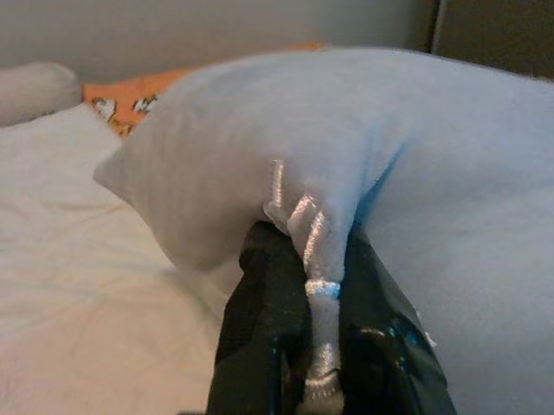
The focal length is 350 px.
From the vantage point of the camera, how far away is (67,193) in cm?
59.1

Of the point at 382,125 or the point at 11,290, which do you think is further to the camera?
the point at 11,290

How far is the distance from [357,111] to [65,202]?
591mm

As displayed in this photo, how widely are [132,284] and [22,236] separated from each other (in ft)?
0.72

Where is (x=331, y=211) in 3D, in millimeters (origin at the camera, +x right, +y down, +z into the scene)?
(10, 1, 68)

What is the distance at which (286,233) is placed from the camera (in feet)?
0.25

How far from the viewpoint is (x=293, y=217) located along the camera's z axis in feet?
0.24

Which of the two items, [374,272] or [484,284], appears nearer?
[374,272]

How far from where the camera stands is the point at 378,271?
0.07m

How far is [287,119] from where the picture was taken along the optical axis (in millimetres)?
100

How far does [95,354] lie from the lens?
340 mm

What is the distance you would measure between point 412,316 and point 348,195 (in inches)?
1.02

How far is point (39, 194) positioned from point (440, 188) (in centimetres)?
66.3

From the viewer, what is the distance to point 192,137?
14.0 cm

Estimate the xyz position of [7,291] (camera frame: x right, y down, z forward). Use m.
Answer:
(-0.324, 0.098, 0.416)

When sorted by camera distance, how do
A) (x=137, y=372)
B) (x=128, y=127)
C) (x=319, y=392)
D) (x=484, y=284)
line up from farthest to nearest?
(x=128, y=127), (x=137, y=372), (x=484, y=284), (x=319, y=392)

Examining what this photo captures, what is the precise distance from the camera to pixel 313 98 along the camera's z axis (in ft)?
0.37

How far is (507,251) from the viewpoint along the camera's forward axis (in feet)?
0.31

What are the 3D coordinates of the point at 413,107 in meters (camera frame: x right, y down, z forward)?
(0.046, -0.035, 0.123)

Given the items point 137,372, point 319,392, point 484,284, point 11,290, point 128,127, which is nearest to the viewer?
point 319,392

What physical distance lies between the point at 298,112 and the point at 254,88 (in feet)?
0.14

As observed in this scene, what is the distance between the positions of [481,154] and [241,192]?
81 millimetres

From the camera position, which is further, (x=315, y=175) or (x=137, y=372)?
(x=137, y=372)
